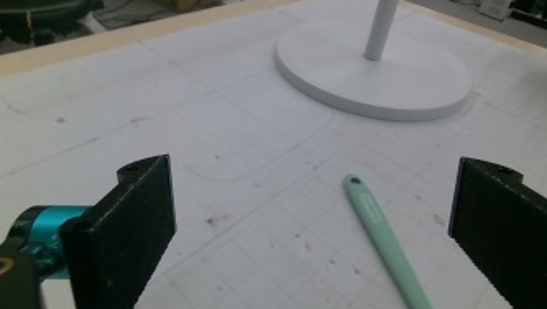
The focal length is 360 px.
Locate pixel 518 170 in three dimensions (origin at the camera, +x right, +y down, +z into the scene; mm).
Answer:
(194, 12, 278)

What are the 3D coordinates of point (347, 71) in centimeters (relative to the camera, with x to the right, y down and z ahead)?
(7.4, -8.3, 35.7)

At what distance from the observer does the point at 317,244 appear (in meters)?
0.208

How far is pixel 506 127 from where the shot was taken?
1.061 ft

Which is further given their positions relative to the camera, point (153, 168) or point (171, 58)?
point (171, 58)

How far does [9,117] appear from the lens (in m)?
0.271

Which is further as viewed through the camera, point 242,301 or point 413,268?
point 413,268

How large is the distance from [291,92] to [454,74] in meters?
0.179

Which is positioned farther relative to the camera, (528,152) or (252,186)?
(528,152)

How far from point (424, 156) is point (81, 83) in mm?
299

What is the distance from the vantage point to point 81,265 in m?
0.066

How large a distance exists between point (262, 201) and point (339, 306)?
8.0 cm

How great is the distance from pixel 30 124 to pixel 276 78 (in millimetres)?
211

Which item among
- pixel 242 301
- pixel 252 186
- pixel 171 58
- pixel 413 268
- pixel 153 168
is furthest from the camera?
pixel 171 58

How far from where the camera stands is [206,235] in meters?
0.206

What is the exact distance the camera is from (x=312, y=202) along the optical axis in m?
0.233

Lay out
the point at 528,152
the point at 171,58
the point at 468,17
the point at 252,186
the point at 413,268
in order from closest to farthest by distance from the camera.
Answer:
1. the point at 413,268
2. the point at 252,186
3. the point at 528,152
4. the point at 171,58
5. the point at 468,17

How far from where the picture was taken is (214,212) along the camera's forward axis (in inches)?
8.63

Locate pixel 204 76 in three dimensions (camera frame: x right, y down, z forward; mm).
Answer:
(-66, -75, 345)

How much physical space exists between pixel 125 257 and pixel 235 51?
341mm

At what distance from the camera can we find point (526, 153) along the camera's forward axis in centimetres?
29.5

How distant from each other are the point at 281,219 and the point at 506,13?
3.051 m

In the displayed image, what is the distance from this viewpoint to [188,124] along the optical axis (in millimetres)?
285
